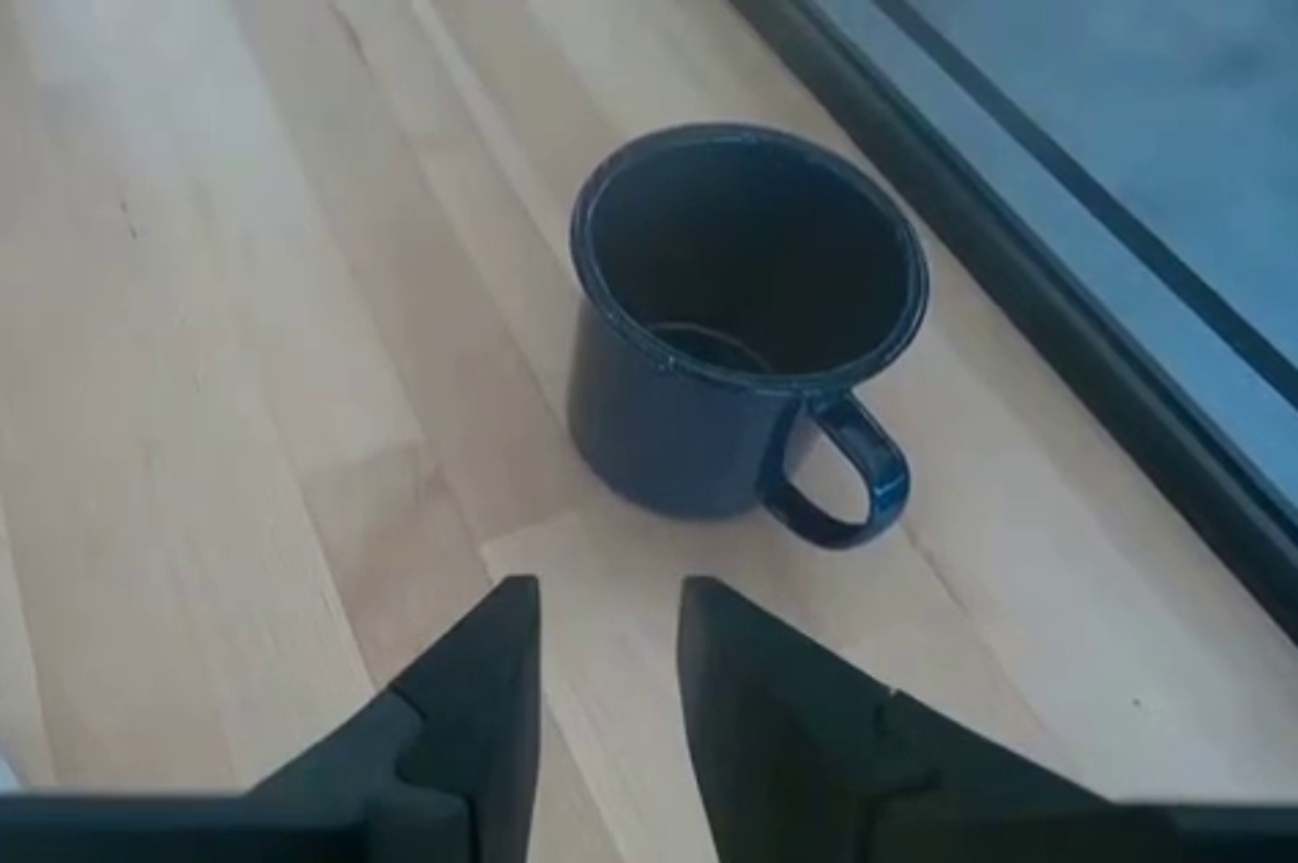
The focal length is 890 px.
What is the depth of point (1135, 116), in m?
1.116
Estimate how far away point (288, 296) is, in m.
0.345
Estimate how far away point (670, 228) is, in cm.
29.9
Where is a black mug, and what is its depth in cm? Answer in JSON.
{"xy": [744, 244], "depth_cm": 30.4}
